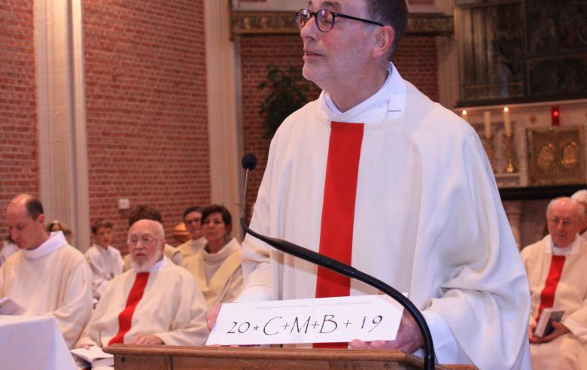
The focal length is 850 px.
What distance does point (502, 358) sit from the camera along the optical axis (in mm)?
2138

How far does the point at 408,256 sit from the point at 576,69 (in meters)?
11.0

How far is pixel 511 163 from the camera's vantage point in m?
12.2

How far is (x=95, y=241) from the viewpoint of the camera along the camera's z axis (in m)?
9.64

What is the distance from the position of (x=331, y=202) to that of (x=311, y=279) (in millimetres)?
232

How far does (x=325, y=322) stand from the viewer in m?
1.84

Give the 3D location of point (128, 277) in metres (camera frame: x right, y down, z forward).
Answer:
(-1.14, 0.64, 5.87)

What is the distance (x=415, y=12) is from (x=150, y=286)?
9380 mm

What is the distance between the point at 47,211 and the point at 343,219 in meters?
8.07

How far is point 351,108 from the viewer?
2496 mm

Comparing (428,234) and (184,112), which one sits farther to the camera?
(184,112)

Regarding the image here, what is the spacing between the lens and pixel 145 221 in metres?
5.85

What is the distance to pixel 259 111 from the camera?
13.0 meters

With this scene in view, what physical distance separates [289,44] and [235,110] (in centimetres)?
149

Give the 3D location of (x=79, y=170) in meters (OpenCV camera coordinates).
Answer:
(-2.58, -0.18, 10.22)

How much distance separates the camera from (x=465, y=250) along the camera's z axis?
2.29 meters

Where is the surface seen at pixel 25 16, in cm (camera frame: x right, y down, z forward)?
(-309, -195, 977)

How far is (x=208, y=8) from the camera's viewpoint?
41.6ft

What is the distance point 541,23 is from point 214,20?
4.85 meters

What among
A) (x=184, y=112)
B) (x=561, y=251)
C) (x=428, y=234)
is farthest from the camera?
(x=184, y=112)

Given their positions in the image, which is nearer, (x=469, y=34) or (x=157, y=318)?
(x=157, y=318)

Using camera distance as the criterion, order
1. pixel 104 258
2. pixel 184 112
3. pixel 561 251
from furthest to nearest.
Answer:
pixel 184 112 > pixel 104 258 > pixel 561 251
